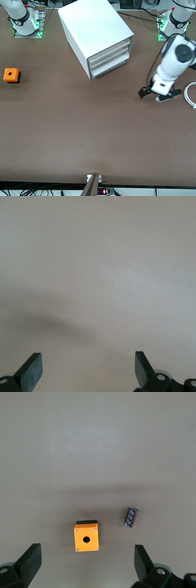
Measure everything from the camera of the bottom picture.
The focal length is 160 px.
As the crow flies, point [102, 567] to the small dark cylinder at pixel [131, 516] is 22 centimeters.
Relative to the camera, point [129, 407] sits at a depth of 48 centimeters.
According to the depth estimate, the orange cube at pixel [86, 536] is 50 centimeters from the camera.
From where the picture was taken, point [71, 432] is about 49 centimeters away.
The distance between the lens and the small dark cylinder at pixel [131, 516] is 52 centimeters.
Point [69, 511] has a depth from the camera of 53 centimeters.
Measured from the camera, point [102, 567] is 58 centimeters away.
